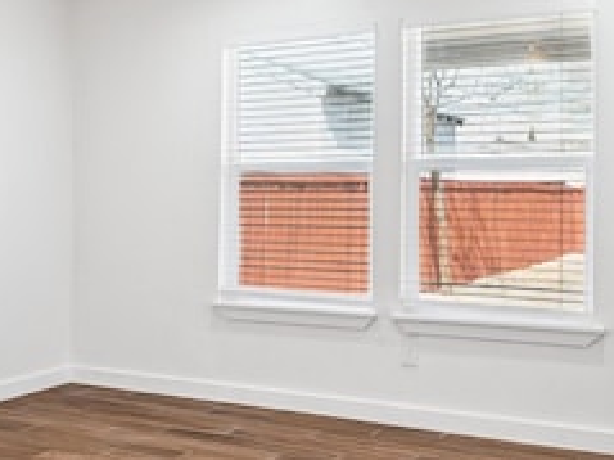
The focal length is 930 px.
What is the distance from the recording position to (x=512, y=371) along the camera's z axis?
4772 mm

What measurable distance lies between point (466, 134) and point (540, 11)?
2.29ft

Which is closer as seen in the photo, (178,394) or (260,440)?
(260,440)

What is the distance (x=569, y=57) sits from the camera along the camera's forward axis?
15.3 feet

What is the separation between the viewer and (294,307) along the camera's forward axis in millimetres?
5265

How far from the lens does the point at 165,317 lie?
5658mm

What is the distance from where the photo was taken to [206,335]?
218 inches

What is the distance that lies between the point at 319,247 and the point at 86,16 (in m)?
2.17

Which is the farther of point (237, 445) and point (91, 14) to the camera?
point (91, 14)

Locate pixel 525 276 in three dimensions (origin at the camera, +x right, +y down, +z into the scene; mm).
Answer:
(1061, 225, 4787)

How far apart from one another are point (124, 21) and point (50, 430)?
8.40ft

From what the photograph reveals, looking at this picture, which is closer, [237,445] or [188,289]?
[237,445]

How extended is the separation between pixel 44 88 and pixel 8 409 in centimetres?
199

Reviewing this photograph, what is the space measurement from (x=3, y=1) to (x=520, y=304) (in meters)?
3.37

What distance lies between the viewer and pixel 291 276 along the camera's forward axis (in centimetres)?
536

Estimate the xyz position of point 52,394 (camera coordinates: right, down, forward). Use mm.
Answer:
(-1553, 1002, 5551)

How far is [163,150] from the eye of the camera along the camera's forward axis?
564 centimetres

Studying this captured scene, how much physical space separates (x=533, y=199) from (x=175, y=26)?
2333 mm

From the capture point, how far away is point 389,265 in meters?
5.06

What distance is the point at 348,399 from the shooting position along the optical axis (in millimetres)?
5151

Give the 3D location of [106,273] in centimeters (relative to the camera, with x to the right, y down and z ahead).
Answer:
(-128, 28, 583)
